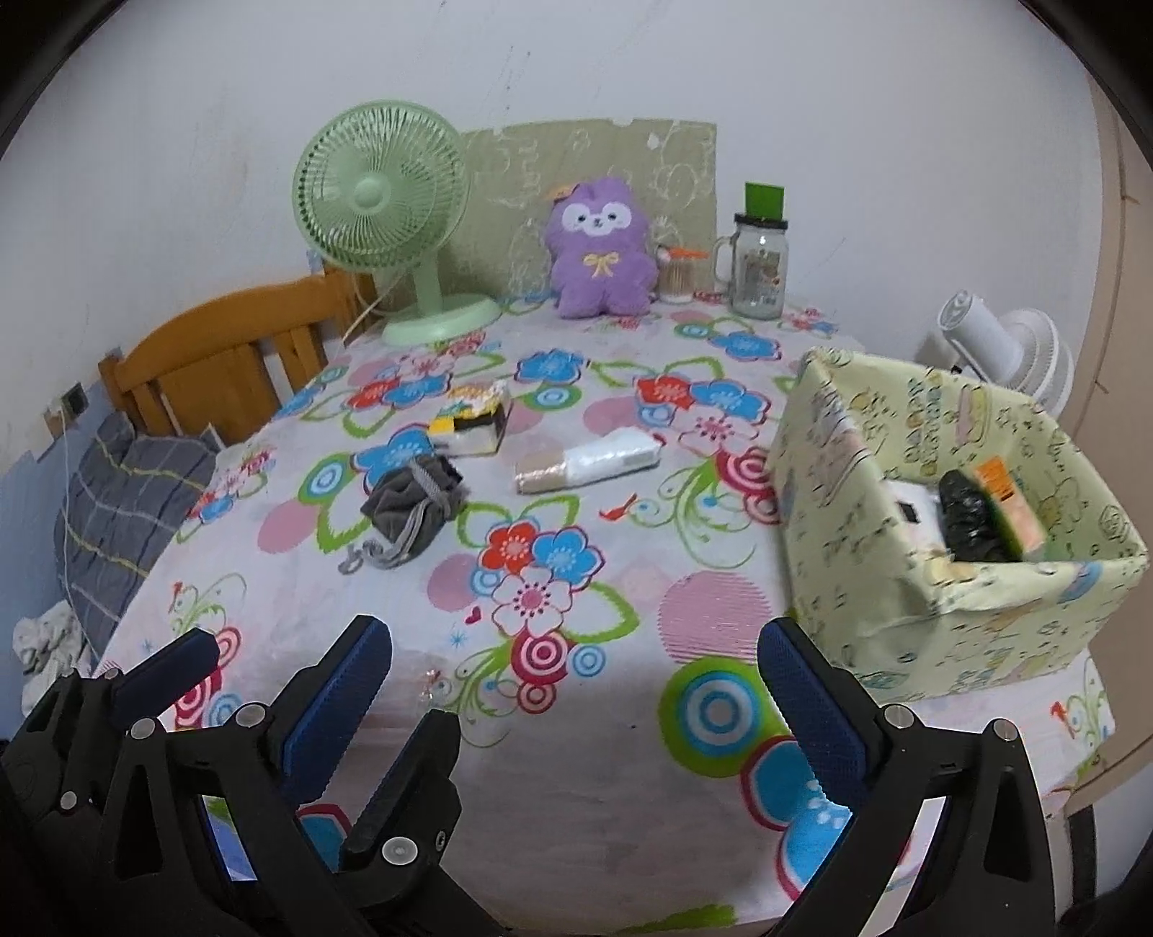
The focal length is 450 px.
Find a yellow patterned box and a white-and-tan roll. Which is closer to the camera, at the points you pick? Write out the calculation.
Yellow patterned box: at (945, 520), depth ≈ 18.3 cm
White-and-tan roll: at (591, 462), depth ≈ 27.8 cm
Compare the depths: 18.3 < 27.8
Closer: yellow patterned box
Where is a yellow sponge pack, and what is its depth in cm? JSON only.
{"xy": [473, 419], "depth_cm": 31.3}
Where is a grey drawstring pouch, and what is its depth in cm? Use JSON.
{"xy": [411, 502], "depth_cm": 24.5}
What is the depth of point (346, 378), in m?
0.47
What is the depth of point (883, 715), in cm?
6.1
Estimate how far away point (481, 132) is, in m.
0.48
